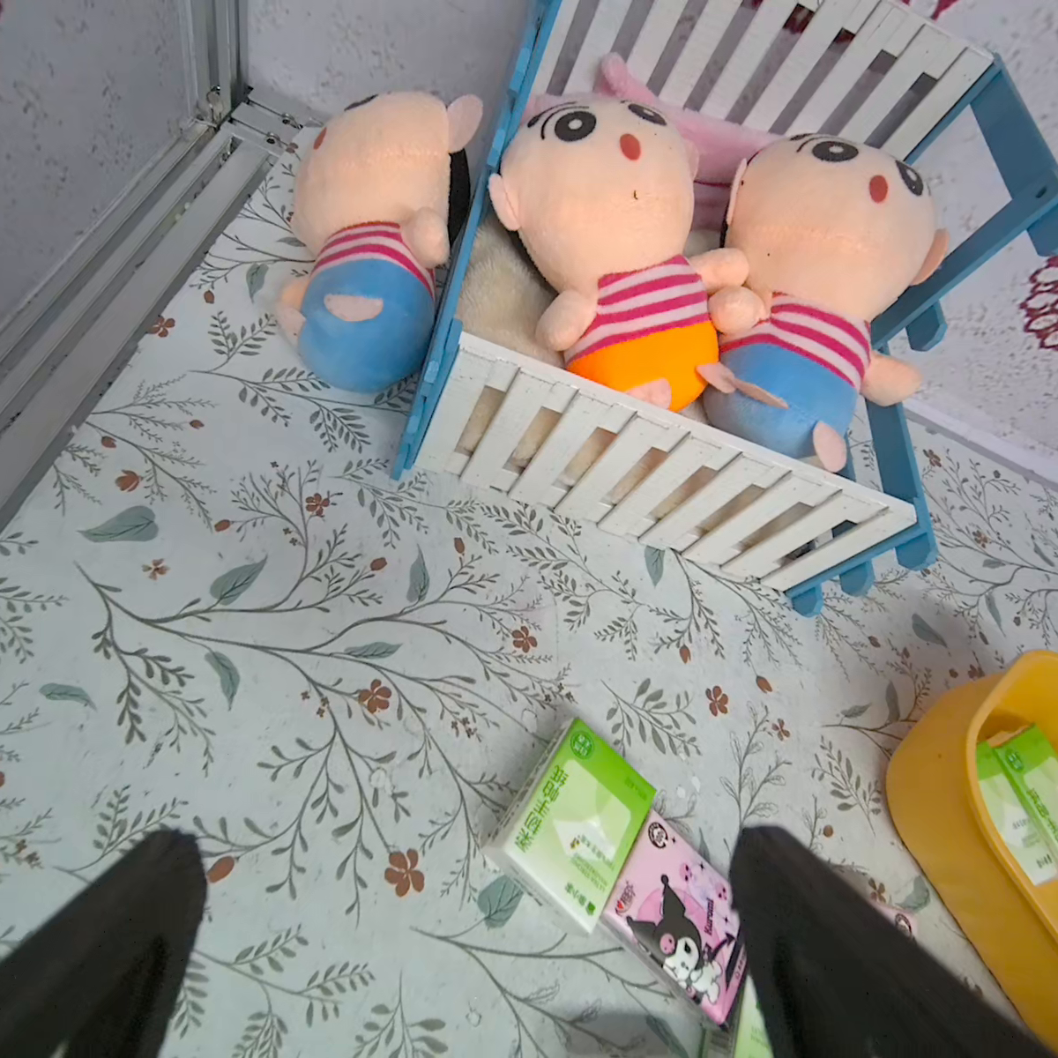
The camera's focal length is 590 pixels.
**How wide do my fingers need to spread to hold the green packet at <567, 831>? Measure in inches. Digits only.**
2.2

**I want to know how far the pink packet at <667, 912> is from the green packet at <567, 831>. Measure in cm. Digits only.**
5.8

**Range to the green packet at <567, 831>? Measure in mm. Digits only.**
273

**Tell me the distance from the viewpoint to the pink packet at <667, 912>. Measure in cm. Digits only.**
27.3

